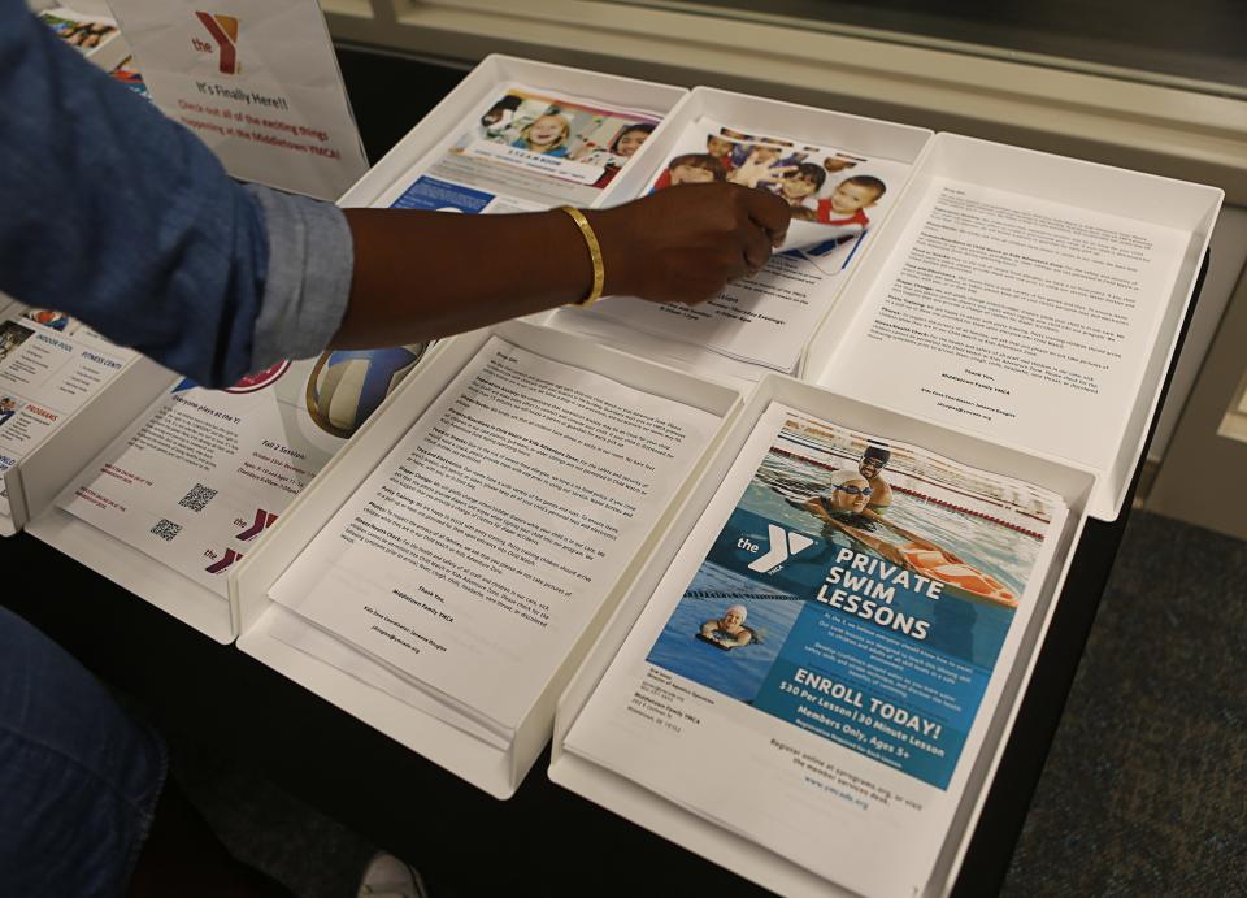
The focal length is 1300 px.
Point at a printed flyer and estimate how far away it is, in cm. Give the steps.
Position in the image: (229, 458)
Opposite edges: (104, 530), (421, 348)
Span in the image = √((421 − 104)² + (530 − 348)²) = 366 px
Real span ≈ 28.3 cm
Depth = focal length × real span ÷ span in the image = 1300 × 28.3 ÷ 366 = 100.5 cm
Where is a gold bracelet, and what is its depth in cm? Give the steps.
Position in the image: (591, 255)
Opposite edges: (578, 209), (598, 299)
Span in the image = √((598 − 578)² + (299 − 209)²) = 92 px
Real span ≈ 6.7 cm
Depth = focal length × real span ÷ span in the image = 1300 × 6.7 ÷ 92 = 94.7 cm
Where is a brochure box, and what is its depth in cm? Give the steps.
Position in the image: (347, 482)
Opposite edges: (339, 705), (585, 338)
Span in the image = √((585 − 339)² + (705 − 338)²) = 442 px
Real span ≈ 30.8 cm
Depth = focal length × real span ÷ span in the image = 1300 × 30.8 ÷ 442 = 90.6 cm
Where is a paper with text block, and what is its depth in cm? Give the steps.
Position in the image: (499, 528)
Opposite edges: (363, 649), (651, 395)
Span in the image = √((651 − 363)² + (649 − 395)²) = 384 px
Real span ≈ 27.3 cm
Depth = focal length × real span ÷ span in the image = 1300 × 27.3 ÷ 384 = 92.4 cm
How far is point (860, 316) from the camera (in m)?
1.03
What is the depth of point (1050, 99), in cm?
116.7
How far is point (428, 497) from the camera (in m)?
0.94
